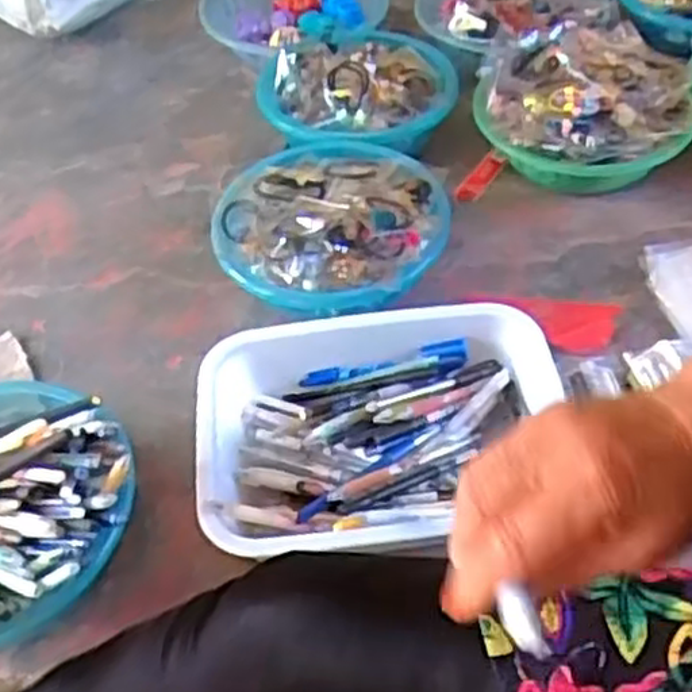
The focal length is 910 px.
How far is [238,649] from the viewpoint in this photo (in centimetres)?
51.6

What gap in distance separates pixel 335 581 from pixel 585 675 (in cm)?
14.6

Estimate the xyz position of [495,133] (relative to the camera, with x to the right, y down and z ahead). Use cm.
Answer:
(16.2, -23.0, 97.1)

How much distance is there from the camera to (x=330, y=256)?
0.836 meters

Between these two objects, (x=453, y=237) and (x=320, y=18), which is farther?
(x=320, y=18)

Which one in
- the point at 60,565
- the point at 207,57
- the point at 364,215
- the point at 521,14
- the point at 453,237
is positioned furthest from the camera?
the point at 207,57

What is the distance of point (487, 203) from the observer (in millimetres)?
997

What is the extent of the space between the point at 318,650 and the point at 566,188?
0.634 meters

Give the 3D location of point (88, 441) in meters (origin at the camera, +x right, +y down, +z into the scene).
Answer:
(-0.190, 0.070, 0.692)

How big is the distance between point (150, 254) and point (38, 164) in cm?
23.6

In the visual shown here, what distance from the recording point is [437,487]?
2.365 ft

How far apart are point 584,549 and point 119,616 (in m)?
0.476

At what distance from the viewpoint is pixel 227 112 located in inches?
45.60

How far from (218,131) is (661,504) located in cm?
89.4

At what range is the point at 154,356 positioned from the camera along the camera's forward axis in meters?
0.890

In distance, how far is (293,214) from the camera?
0.873 metres

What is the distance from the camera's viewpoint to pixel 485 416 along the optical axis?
77.4 cm

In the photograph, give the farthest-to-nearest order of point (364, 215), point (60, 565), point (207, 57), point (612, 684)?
1. point (207, 57)
2. point (364, 215)
3. point (60, 565)
4. point (612, 684)

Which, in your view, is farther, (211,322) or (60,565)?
(211,322)

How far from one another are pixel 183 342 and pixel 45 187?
317mm

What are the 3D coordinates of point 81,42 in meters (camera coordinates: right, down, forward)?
(-0.381, -0.439, 1.316)

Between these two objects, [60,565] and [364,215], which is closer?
[60,565]

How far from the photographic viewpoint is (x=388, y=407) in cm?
75.7
